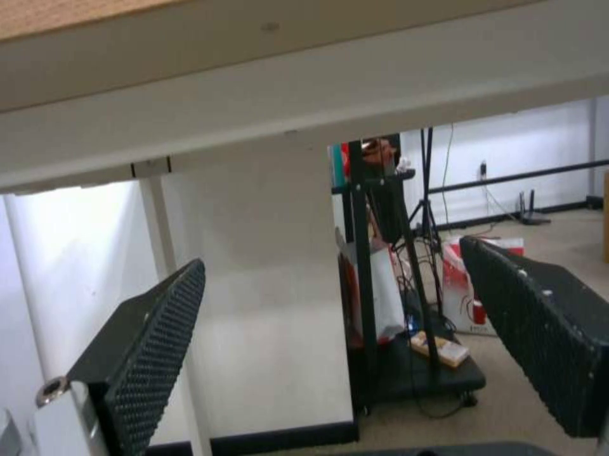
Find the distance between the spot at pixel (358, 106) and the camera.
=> 257 millimeters
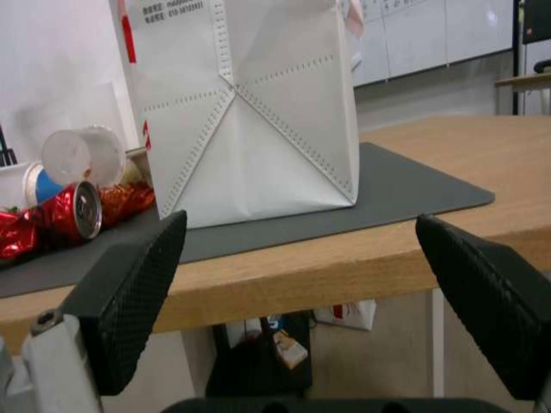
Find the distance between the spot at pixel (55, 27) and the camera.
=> 814 millimeters
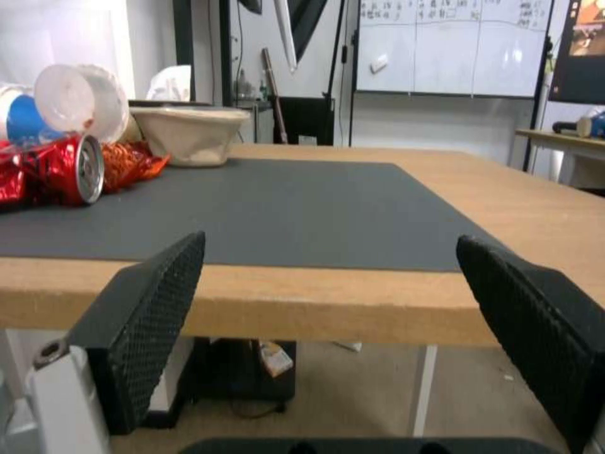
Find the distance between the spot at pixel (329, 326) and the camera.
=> 183 millimeters
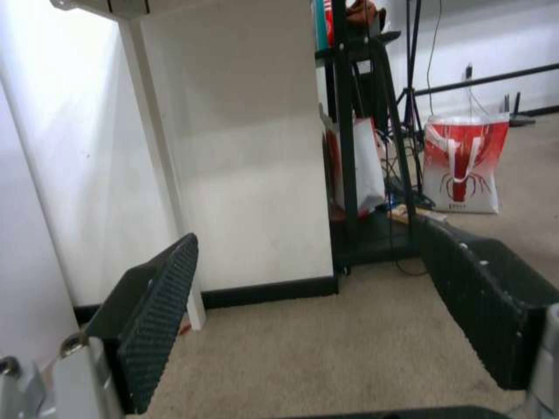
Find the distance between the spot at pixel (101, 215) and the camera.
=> 927 millimeters
